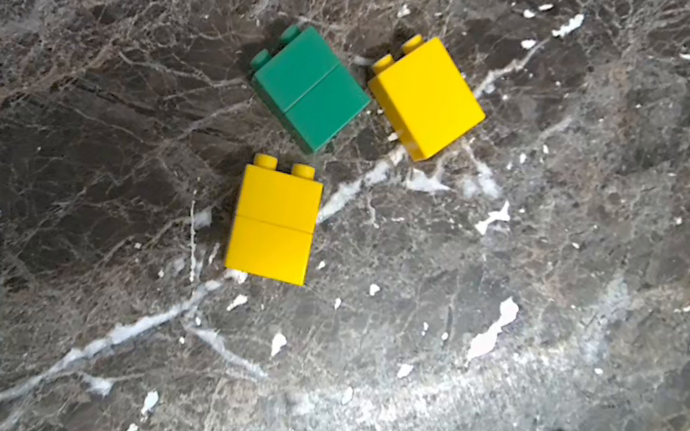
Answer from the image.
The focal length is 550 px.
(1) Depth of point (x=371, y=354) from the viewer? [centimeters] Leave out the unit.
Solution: 24.1
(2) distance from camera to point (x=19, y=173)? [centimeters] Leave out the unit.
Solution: 20.2
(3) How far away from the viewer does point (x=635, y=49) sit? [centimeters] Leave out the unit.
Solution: 27.3
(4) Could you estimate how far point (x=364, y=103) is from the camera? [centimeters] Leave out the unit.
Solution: 22.3
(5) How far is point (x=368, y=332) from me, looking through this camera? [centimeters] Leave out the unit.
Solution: 24.0
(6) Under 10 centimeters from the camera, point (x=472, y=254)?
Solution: no
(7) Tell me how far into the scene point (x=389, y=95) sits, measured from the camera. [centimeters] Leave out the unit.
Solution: 22.6
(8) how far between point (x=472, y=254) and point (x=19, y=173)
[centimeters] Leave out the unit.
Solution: 19.2
